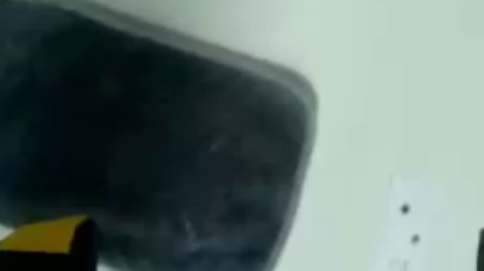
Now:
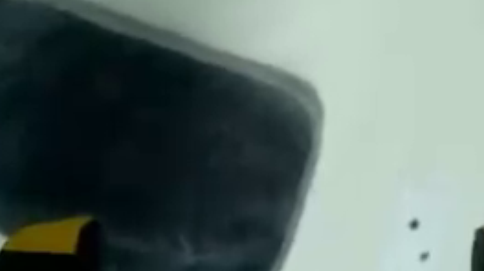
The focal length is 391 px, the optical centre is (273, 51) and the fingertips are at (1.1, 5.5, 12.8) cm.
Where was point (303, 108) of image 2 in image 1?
[298, 100]
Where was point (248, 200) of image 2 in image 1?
[247, 188]
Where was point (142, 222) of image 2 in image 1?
[145, 210]
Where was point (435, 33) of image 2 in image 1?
[422, 31]
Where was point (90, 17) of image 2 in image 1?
[93, 16]
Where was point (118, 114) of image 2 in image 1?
[118, 110]
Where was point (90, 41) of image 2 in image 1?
[94, 40]
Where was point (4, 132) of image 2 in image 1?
[7, 133]
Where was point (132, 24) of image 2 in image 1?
[132, 22]
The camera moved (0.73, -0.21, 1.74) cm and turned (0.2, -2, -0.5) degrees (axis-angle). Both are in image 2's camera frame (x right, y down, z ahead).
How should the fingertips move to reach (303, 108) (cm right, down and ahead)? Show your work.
In image 1: (298, 100)
Lens distortion: small
Without the rotation = (298, 100) rotated by (-0.2, 2, 0.5) degrees = (311, 102)
Parallax in x = 311 - 303 = 8 px, too small to triangulate
Depth ≈ 27.5 cm
Right of the camera = (x - centre x) * depth / focal length = (303 - 273) * 27.5 / 391 = 2.1 cm
Down from the camera = (y - centre y) * depth / focal length = (108 - 51) * 27.5 / 391 = 4.0 cm
From the fingertips = (right, down, depth) - fingertips = (2.1, 4.0, 27.5) - (1.1, 5.5, 12.8) = (1.0, -1.5, 14.7) cm
Between the fingers? no
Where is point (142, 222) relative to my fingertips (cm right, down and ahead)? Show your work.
In image 1: (145, 210)
Lens distortion: too large to triangulate
Depth ≈ 23.4 cm
Right of the camera ≈ -8.9 cm
Down from the camera ≈ 11.5 cm
From the fingertips = (right, down, depth) - fingertips = (-8.9, 11.5, 23.4) - (1.1, 5.5, 12.8) = (-10.0, 6.0, 10.6) cm
Between the fingers? no
